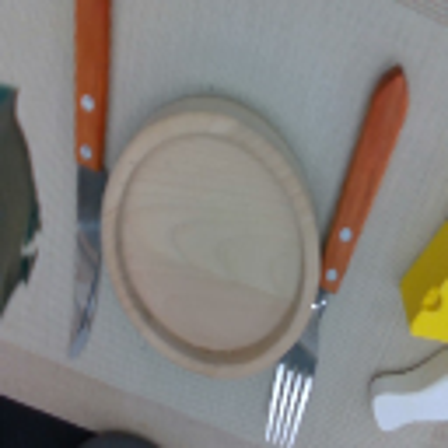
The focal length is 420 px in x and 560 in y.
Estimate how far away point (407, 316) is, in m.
0.25
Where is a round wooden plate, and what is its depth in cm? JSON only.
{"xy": [211, 246], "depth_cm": 25.3}
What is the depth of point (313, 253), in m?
0.24
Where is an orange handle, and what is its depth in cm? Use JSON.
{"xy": [386, 113], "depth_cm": 20.8}
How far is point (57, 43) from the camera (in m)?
0.22
